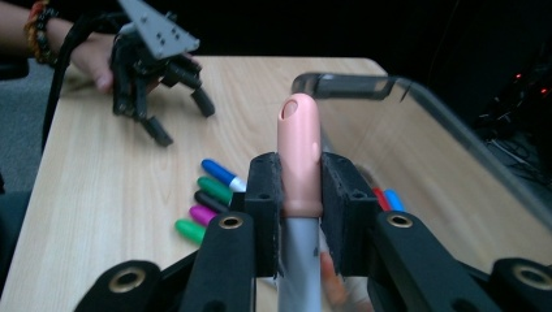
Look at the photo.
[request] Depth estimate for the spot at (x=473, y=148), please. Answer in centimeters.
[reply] I'd say 26.4 centimetres.
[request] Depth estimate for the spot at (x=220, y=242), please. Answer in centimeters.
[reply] I'd say 6.1 centimetres.
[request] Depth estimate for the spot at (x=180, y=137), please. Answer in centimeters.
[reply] I'd say 37.4 centimetres.
